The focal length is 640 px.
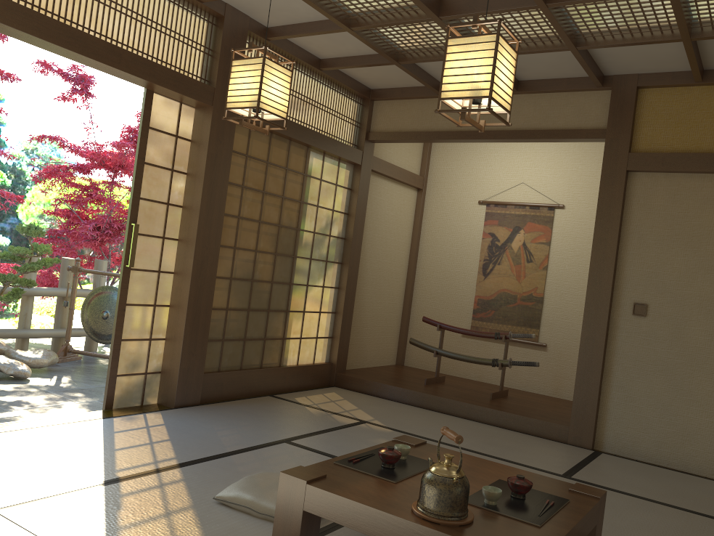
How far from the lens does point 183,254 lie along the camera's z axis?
4.77 metres

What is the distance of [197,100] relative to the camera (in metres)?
4.60

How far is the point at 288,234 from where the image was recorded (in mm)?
5741

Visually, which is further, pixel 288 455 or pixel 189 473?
pixel 288 455

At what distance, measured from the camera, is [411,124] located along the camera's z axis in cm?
625

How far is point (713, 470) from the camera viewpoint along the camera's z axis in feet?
15.3

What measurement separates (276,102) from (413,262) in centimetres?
461

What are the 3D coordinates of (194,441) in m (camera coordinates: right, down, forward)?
(-0.99, 1.06, 3.92)

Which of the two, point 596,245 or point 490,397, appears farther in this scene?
point 490,397

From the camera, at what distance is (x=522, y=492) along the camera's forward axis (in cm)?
250

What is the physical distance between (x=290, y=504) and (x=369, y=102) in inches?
188

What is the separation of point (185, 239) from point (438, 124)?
2.69 metres

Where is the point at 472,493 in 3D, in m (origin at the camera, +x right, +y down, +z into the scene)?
(0.46, 0.89, 2.53)

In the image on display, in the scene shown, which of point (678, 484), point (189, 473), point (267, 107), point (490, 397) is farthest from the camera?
point (490, 397)

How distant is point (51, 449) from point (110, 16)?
263cm

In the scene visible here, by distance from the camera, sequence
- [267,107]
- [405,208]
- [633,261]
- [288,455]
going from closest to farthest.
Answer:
[267,107]
[288,455]
[633,261]
[405,208]

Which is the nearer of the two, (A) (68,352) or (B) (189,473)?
(B) (189,473)

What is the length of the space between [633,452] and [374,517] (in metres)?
3.48

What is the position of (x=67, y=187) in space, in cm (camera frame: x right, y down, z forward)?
(-384, -107, 856)

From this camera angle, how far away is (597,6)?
3.95 meters

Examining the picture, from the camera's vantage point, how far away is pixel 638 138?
201 inches

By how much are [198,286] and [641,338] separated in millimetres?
3419

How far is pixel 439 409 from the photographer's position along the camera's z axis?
5806mm
